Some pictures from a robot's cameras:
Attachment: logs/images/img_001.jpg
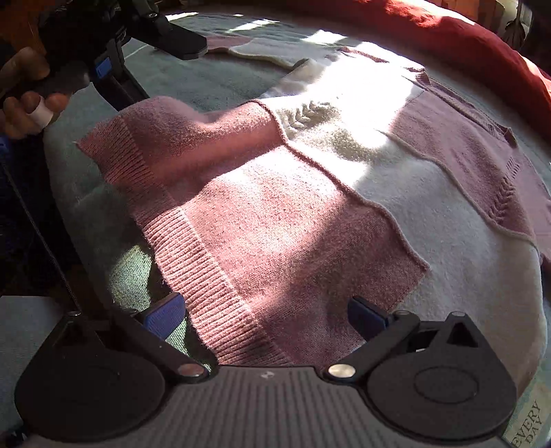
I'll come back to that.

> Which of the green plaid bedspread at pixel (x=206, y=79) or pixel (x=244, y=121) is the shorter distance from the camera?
pixel (x=244, y=121)
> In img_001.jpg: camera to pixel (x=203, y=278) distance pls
18.7 centimetres
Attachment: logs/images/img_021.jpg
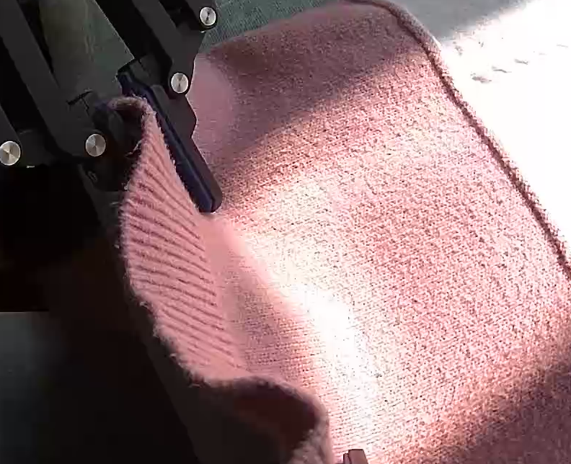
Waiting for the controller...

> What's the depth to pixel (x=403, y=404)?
18.2 centimetres
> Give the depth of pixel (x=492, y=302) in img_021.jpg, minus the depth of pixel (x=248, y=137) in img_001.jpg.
-4.7 centimetres
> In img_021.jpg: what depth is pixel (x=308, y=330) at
19.5 centimetres
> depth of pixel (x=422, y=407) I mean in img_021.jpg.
17.8 centimetres
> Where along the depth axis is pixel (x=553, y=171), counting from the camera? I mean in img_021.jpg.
19.3 centimetres
